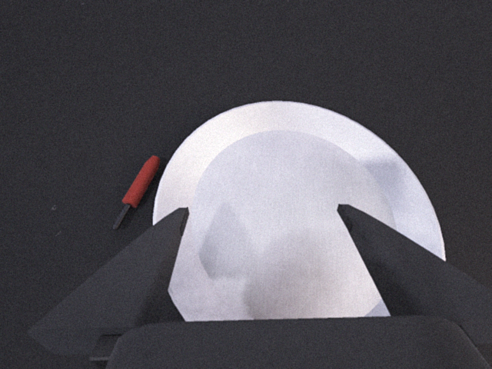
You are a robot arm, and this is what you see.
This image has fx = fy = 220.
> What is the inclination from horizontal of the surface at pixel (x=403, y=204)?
33 deg.
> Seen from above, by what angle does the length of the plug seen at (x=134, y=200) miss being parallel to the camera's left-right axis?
74 deg.
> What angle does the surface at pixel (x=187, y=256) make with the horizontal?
33 deg.
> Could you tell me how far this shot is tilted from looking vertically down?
28 deg.
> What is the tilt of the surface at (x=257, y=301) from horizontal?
0 deg.
